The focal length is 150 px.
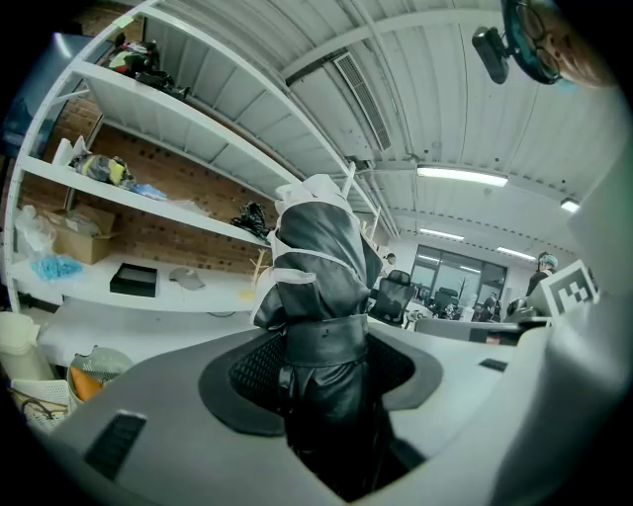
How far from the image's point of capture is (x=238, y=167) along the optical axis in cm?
91.1

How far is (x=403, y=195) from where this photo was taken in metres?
3.123

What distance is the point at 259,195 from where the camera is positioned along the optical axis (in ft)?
4.592

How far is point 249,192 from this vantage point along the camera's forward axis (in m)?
1.313

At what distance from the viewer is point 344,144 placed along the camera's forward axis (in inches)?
71.25

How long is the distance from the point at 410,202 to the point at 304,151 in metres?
3.197

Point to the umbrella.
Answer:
(319,286)

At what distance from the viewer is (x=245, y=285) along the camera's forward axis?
1.146m

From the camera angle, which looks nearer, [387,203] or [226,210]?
[226,210]

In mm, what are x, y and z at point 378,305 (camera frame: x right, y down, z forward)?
(856, 792, 2039)

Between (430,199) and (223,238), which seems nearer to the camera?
(223,238)

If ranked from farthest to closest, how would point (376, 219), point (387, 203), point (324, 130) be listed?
point (387, 203) → point (376, 219) → point (324, 130)

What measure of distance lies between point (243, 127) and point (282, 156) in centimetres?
47.5

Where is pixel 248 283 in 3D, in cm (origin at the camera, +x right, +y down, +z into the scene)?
(-62.0, 27.4, 122.3)

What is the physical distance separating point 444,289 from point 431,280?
0.531 meters

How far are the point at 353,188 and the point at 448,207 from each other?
9.353 ft

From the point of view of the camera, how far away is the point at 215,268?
1.222 meters

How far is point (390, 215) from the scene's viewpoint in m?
3.644
